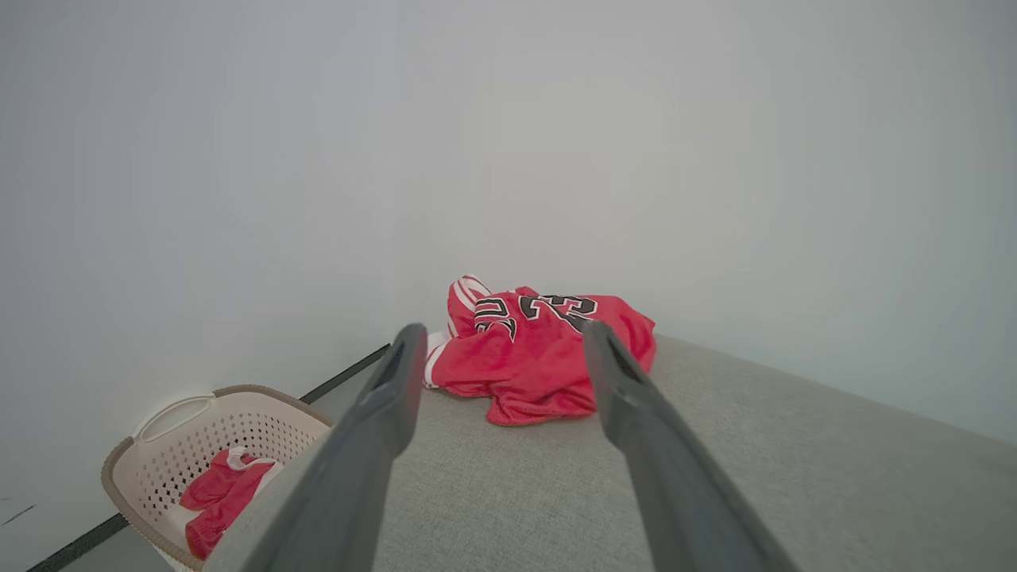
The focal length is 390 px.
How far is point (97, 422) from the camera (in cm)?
51.0
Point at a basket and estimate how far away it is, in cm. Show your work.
Position in the image: (158, 444)
Opposite edges: (138, 531), (266, 387)
Apparent span = √((266 − 138)² + (531 − 387)²) = 193 px
Real span ≈ 27.1 cm
Depth = focal length × real span ÷ apparent span = 390 × 27.1 ÷ 193 = 54.8 cm
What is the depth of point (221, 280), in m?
0.628
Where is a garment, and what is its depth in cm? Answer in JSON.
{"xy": [541, 357], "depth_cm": 34.6}
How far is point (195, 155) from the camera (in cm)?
55.2
